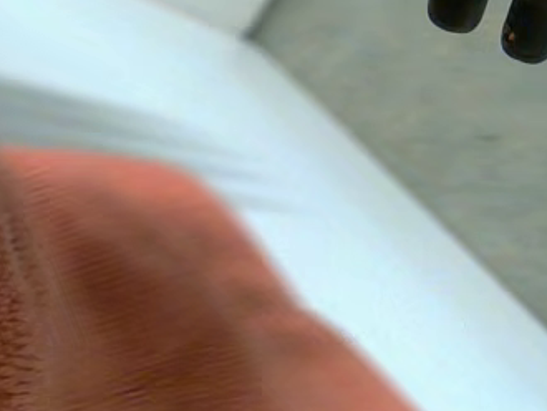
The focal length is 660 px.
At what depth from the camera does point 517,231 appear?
2.683 ft

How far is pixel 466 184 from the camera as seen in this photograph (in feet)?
2.854

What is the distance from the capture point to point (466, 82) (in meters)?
0.879

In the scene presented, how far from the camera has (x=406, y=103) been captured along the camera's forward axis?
94.2cm

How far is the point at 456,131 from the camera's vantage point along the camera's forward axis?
885 millimetres

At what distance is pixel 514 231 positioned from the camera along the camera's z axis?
32.26 inches

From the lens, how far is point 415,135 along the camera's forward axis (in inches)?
36.51

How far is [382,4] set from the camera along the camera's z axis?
979mm

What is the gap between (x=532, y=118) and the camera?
81.5cm
